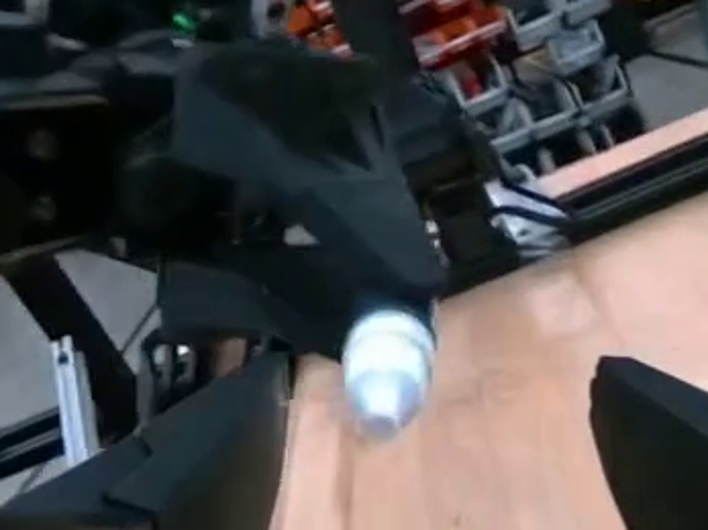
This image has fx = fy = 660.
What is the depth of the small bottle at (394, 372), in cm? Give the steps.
True span ≈ 1.6 cm
Opposite edges: (344, 365), (429, 378)
Apparent span = sqrt((429 - 344)^2 + (378 - 365)^2) = 86 px
Depth = focal length * true span / apparent span = 660 * 1.6 / 86 = 12.3 cm
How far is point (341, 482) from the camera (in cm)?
41.8
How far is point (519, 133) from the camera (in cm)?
209.1
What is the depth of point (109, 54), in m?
0.192
